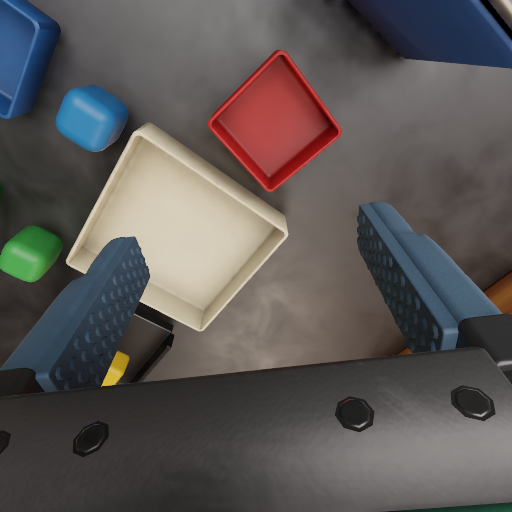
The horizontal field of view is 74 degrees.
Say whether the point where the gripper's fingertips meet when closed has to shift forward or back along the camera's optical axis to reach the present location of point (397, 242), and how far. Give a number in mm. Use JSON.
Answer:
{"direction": "back", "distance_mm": 31}

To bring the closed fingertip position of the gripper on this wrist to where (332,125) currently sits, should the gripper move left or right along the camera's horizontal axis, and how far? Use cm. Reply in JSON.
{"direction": "right", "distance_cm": 6.1}

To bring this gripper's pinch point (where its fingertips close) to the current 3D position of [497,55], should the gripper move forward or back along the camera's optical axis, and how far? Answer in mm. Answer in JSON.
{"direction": "forward", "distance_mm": 18}

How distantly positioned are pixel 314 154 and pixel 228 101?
7.1 cm

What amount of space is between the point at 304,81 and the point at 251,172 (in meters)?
0.071

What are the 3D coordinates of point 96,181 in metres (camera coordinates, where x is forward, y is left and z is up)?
(0.290, 0.136, 0.064)

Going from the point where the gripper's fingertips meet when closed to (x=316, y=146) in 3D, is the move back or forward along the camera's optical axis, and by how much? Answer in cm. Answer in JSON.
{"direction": "forward", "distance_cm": 13.5}

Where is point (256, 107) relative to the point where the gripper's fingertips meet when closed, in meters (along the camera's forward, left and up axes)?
(0.135, -0.003, 0.107)

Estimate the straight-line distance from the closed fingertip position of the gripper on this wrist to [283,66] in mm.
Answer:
179

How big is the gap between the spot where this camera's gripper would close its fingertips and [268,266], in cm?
21.6

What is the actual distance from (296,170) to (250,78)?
7.0 cm

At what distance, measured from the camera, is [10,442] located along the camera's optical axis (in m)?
0.047

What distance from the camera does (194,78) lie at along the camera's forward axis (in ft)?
0.816

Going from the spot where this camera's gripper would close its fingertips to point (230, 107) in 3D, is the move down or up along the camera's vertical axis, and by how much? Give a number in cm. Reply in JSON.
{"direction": "up", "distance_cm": 10.7}

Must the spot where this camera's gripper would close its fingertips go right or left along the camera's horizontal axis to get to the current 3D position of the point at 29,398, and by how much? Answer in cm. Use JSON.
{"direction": "left", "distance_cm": 3.3}

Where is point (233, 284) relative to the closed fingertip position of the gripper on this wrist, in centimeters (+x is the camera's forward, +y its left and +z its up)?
(20.4, 1.9, -3.2)

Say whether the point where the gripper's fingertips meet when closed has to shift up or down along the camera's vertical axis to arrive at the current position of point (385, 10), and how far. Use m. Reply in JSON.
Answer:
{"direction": "up", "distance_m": 0.132}

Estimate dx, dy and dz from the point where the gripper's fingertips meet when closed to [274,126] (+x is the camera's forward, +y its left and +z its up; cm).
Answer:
(14.3, -1.7, 9.6)

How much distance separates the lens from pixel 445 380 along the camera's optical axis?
4.5cm

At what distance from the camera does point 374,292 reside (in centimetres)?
35.4
